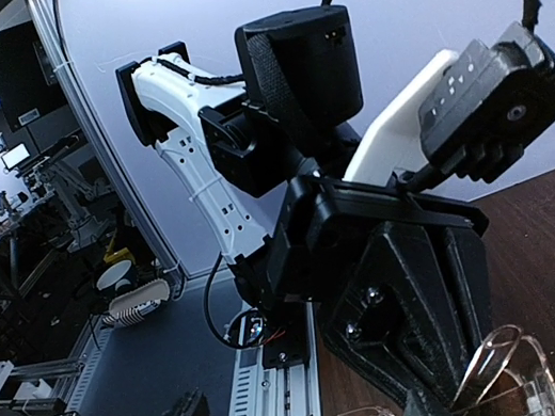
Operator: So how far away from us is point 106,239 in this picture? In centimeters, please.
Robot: Approx. 121.9 cm.
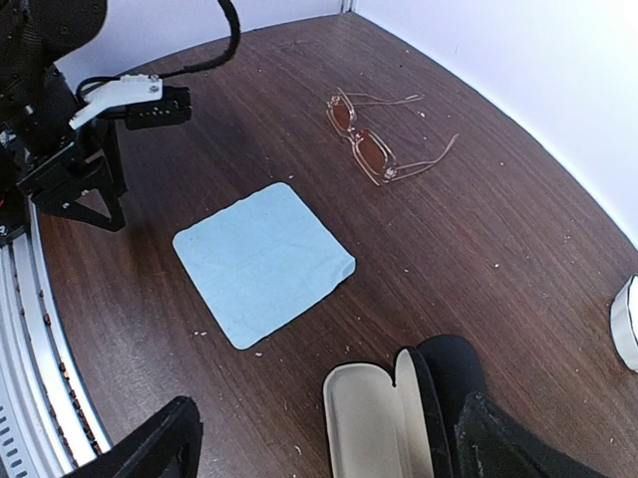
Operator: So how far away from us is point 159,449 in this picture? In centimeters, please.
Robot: Approx. 6.8 cm.
